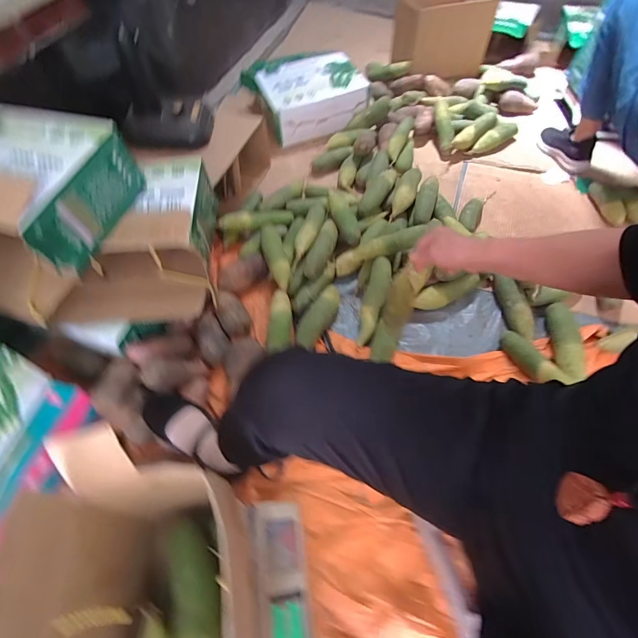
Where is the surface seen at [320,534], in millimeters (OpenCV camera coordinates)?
(4, 400, 671)

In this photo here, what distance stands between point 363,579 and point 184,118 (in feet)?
4.064

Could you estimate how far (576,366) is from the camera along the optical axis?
2.611 ft

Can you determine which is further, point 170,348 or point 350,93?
point 350,93

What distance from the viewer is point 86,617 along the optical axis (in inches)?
13.89

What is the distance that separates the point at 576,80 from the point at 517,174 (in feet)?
1.562

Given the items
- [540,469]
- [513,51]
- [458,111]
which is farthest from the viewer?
[513,51]

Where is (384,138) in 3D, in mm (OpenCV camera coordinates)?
(232, -644, 1288)

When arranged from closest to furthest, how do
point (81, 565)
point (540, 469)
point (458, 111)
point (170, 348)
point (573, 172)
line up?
point (540, 469) < point (81, 565) < point (170, 348) < point (573, 172) < point (458, 111)

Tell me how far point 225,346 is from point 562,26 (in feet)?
7.025

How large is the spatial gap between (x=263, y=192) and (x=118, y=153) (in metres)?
0.635

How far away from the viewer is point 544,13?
1672mm

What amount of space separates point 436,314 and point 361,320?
7.77 inches

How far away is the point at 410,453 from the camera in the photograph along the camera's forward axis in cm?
37.2

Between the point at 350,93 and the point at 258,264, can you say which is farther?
the point at 350,93

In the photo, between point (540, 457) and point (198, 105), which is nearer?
point (540, 457)

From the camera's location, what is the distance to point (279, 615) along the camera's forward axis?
57.2cm

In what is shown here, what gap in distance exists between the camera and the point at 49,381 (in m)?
0.689

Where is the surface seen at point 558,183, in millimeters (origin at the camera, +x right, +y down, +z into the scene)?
(816, -462, 1234)

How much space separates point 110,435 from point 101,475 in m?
0.052

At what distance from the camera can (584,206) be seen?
1.126 meters

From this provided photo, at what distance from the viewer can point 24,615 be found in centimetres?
30.6

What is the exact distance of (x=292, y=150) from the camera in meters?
1.338
